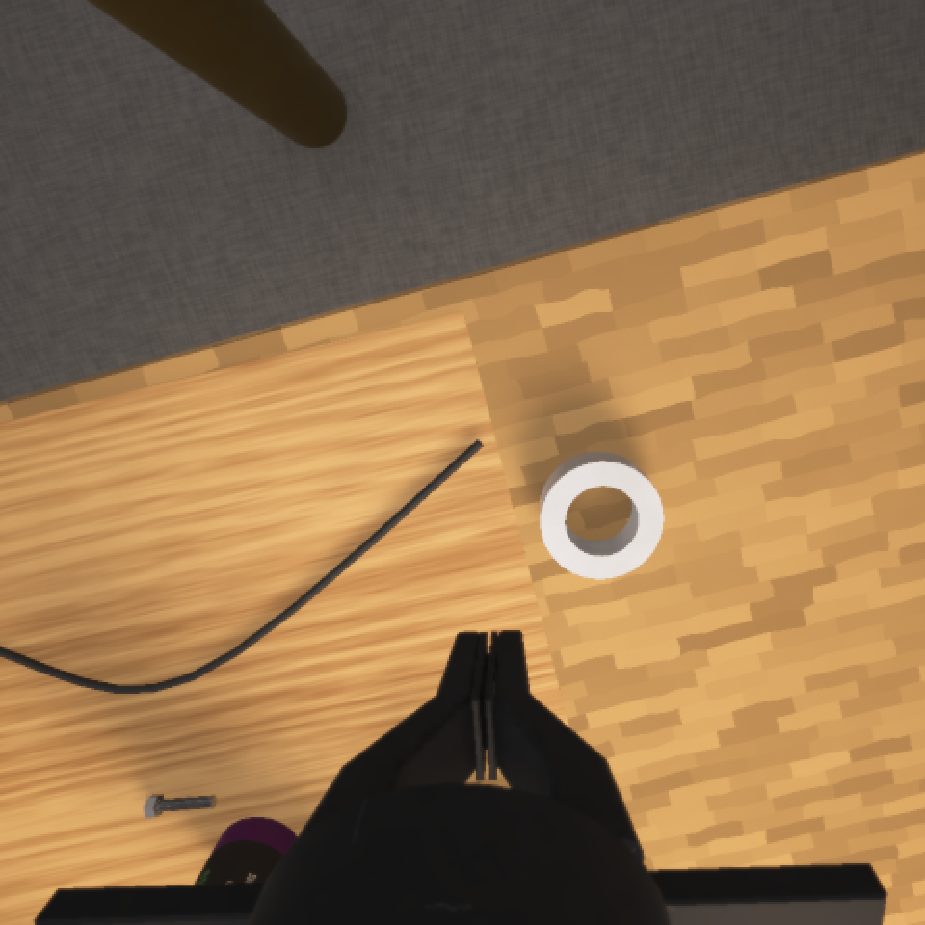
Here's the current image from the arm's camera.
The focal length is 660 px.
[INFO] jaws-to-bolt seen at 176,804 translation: Left 17 centimetres / down 16 centimetres / forward 12 centimetres
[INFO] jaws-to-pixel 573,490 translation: Right 3 centimetres / up 1 centimetre / forward 12 centimetres
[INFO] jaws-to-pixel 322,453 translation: Left 8 centimetres / up 2 centimetres / forward 14 centimetres
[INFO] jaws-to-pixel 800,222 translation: Right 12 centimetres / up 12 centimetres / forward 14 centimetres
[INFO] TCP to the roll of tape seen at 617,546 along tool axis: 13 centimetres
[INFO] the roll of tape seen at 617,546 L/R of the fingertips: Right
